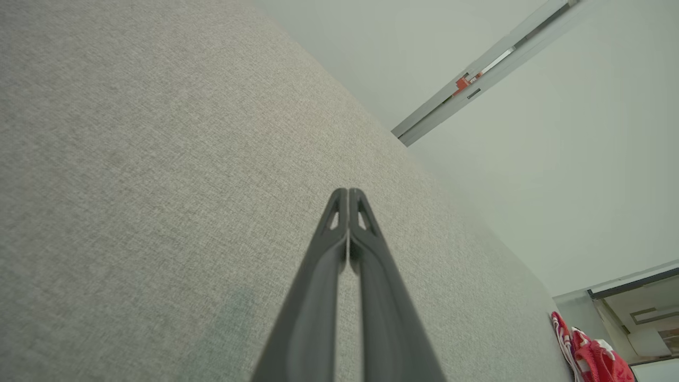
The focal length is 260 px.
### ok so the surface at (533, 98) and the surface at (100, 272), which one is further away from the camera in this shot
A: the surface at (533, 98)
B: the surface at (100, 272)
A

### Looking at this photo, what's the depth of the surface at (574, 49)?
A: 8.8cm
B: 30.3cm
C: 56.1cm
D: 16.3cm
C

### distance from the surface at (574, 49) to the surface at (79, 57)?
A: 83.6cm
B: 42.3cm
A

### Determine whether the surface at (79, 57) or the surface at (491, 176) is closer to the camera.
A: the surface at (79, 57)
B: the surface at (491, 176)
A

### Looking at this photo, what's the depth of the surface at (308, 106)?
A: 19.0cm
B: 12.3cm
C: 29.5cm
C

